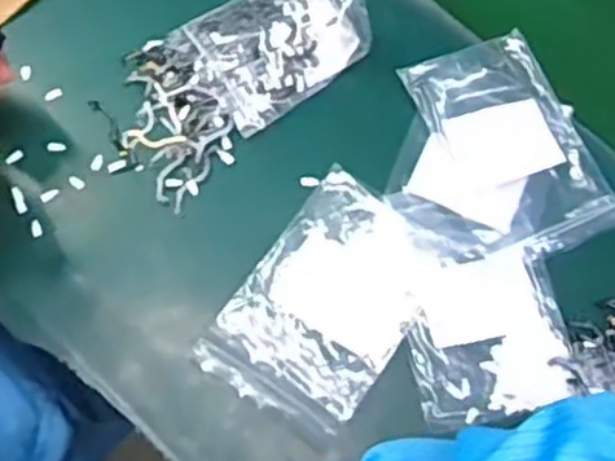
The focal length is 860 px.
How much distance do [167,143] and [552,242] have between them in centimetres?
25.4

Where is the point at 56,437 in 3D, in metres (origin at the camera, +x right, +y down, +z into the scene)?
(-0.208, 0.171, 0.719)

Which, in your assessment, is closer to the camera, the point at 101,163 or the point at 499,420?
the point at 499,420

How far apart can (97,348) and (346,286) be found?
154 mm

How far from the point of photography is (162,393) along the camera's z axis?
508 mm

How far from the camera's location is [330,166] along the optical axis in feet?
1.83

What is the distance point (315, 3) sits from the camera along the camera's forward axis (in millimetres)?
603

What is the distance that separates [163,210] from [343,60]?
16.0 centimetres

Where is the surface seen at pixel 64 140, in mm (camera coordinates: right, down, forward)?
(-158, -58, 564)

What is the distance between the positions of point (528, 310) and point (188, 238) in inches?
8.50

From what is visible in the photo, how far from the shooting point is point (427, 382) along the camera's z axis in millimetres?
510

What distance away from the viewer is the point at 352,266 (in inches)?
21.10

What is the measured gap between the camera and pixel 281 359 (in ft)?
1.68

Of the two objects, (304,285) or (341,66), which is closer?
(304,285)

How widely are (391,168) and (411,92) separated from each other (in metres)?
0.05

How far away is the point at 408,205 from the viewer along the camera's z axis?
550 mm

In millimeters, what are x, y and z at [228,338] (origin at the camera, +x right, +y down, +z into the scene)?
(-47, 64, 514)

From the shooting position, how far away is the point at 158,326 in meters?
0.52

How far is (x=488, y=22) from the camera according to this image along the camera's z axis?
0.64m

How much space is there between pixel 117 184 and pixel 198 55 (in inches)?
4.01
